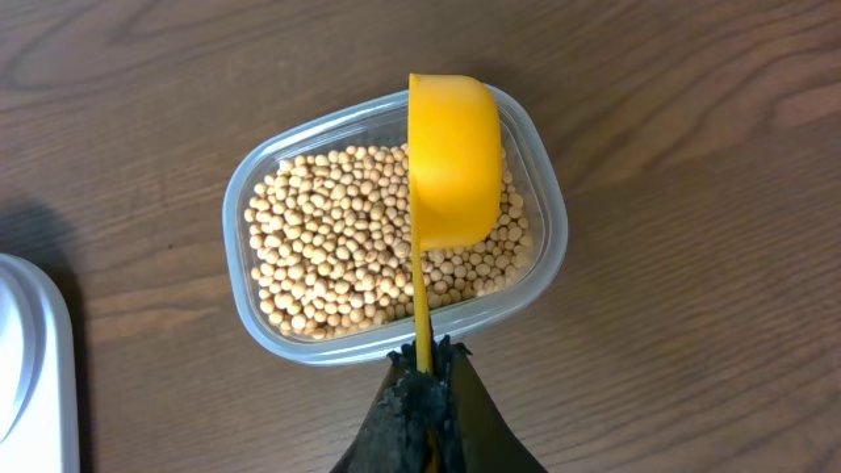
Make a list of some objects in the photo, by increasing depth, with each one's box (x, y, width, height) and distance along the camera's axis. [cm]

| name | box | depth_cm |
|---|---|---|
| clear plastic container | [222, 87, 346, 278] | 21.9 |
| white kitchen scale | [0, 254, 80, 219] | 25.5 |

